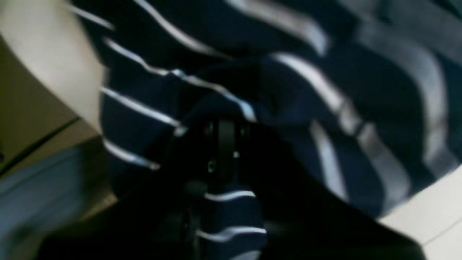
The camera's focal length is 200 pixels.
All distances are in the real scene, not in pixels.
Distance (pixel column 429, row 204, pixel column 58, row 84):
283 millimeters
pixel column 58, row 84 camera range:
152 millimeters
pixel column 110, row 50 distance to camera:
123 millimeters
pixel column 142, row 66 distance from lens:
122 millimeters
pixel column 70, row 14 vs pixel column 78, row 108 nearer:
Pixel column 70, row 14
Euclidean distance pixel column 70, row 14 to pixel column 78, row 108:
67 millimeters
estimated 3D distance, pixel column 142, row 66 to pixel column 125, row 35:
20 millimeters
